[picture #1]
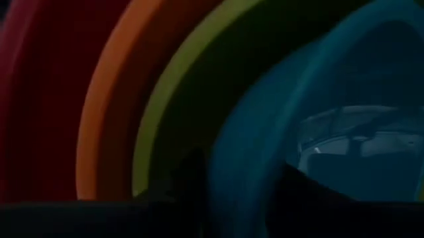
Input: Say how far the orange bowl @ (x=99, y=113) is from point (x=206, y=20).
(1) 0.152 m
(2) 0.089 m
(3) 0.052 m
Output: 3
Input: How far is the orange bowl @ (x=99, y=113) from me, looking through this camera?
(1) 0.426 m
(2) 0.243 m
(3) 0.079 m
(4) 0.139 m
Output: 3
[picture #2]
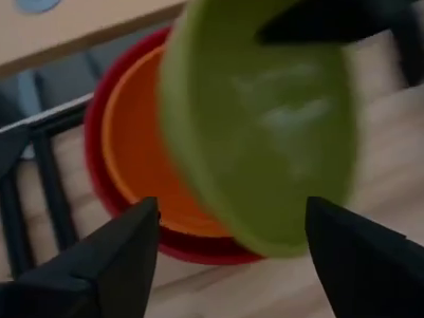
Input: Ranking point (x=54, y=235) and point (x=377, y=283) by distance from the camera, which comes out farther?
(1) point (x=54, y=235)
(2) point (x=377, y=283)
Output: 1
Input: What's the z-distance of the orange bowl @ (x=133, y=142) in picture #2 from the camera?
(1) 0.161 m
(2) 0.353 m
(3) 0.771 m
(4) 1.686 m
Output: 2
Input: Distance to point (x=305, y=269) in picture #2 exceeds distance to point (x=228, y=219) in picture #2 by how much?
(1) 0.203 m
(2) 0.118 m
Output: 1
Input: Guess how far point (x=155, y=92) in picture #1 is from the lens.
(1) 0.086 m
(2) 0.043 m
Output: 1
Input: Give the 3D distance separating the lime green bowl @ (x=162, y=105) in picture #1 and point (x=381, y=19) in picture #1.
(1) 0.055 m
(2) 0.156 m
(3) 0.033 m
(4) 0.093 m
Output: 4
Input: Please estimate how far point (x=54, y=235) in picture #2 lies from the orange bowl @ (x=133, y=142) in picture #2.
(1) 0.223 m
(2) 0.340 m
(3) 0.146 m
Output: 3
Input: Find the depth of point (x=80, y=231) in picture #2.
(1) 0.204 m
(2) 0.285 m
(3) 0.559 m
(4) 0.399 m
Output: 4
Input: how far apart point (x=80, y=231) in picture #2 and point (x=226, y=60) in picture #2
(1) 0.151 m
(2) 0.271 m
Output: 2
